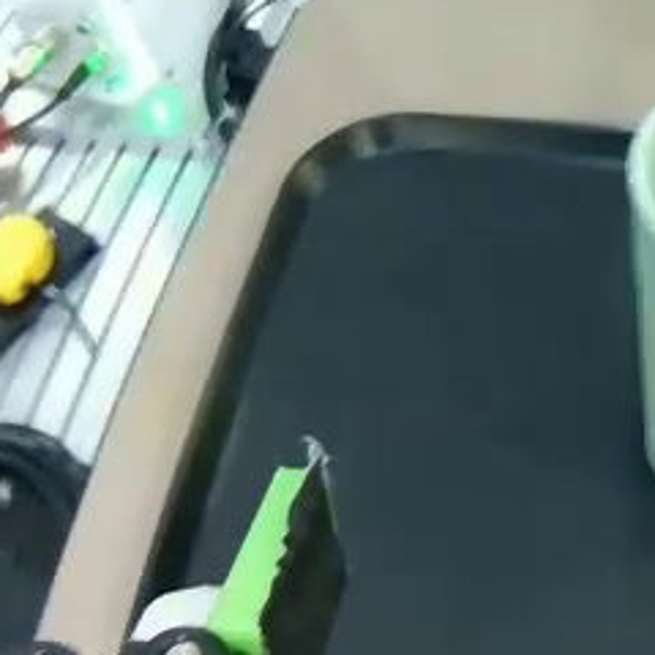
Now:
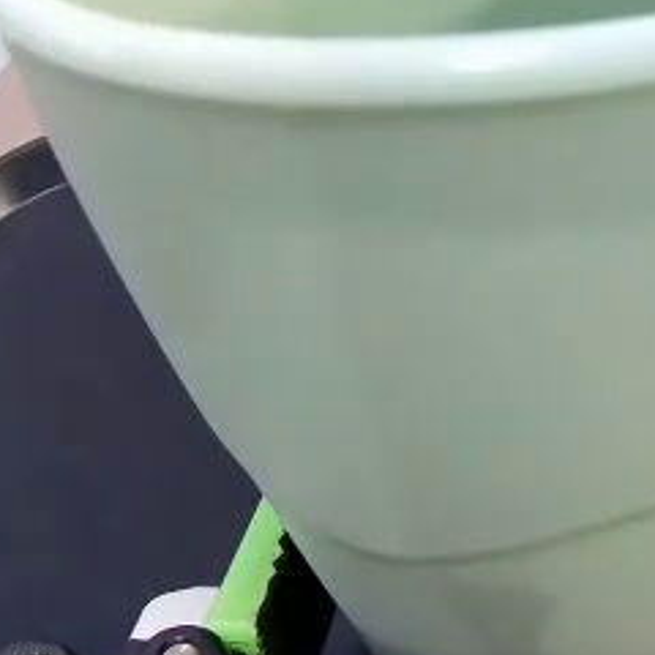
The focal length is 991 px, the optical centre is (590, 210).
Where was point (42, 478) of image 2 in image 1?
[423, 340]
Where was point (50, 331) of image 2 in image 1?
[398, 253]
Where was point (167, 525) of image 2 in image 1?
[510, 361]
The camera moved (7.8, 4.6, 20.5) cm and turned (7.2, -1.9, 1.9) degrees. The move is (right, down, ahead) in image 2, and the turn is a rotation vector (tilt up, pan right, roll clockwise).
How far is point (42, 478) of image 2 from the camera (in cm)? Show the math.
Same point in image 1: (423, 340)
Lens distortion: too large to triangulate
Depth ≈ 21.0 cm
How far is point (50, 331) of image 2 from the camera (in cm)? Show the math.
Same point in image 1: (398, 253)
Lens distortion: too large to triangulate
Depth ≈ 24.6 cm
